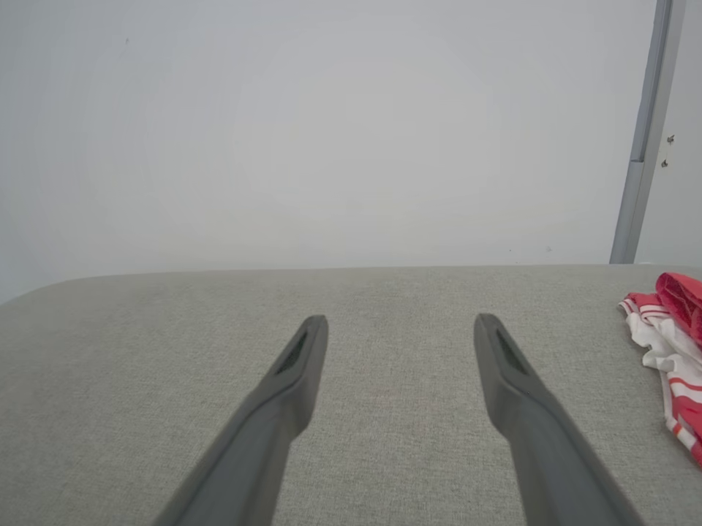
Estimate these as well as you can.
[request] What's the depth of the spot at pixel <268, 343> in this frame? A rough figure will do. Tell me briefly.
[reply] The z-distance from the camera to the spot at pixel <268, 343> is 14 in.
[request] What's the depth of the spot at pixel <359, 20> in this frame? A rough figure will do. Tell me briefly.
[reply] The z-distance from the camera to the spot at pixel <359, 20> is 20 in.
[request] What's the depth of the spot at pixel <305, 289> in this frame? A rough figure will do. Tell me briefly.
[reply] The z-distance from the camera to the spot at pixel <305, 289> is 17 in.
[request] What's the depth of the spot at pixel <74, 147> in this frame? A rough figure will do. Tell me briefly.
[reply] The z-distance from the camera to the spot at pixel <74, 147> is 28 in.
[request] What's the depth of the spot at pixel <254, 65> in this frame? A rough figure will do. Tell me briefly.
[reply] The z-distance from the camera to the spot at pixel <254, 65> is 23 in.
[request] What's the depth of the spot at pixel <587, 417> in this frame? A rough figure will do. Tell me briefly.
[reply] The z-distance from the camera to the spot at pixel <587, 417> is 9 in.
